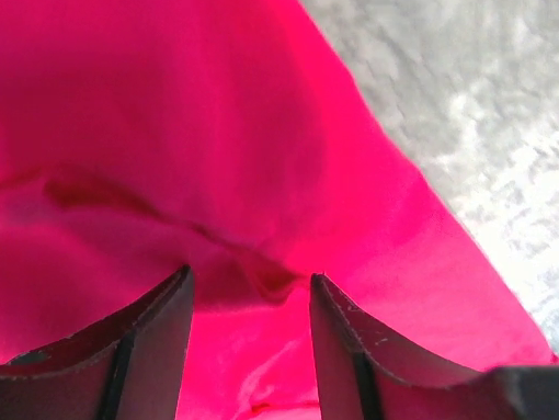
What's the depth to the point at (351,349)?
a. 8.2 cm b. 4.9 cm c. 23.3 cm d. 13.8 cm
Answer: a
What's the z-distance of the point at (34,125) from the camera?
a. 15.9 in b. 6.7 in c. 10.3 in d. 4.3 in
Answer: d
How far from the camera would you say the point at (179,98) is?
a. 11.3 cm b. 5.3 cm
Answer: a
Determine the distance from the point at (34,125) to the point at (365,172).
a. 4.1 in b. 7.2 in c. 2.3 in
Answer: a
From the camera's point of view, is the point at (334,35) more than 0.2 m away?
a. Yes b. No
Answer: b
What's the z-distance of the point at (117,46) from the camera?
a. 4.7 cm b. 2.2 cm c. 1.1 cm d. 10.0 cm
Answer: d
